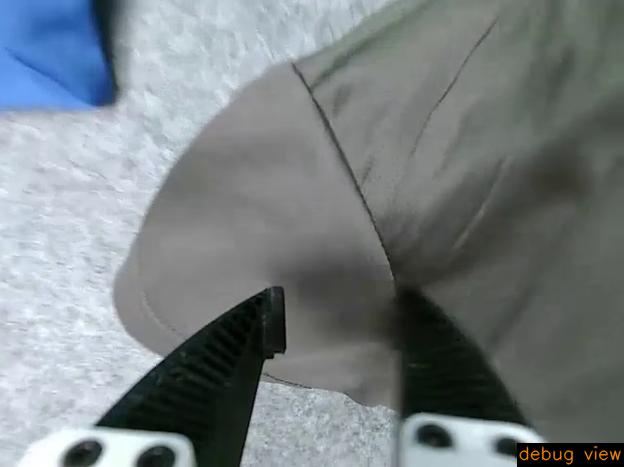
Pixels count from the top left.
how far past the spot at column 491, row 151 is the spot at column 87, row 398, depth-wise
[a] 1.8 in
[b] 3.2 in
[a]
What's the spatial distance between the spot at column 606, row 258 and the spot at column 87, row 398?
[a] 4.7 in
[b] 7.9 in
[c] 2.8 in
[b]
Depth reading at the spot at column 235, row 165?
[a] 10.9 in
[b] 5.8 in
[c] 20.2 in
[b]
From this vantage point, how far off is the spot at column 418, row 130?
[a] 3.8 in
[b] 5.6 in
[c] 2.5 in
[b]
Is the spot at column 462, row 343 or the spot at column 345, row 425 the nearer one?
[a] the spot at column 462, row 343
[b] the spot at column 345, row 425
[a]
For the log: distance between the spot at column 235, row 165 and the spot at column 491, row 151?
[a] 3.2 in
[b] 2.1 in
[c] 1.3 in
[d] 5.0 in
[a]
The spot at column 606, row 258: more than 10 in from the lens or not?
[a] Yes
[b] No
[b]
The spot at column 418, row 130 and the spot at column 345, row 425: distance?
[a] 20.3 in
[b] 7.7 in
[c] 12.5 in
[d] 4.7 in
[d]
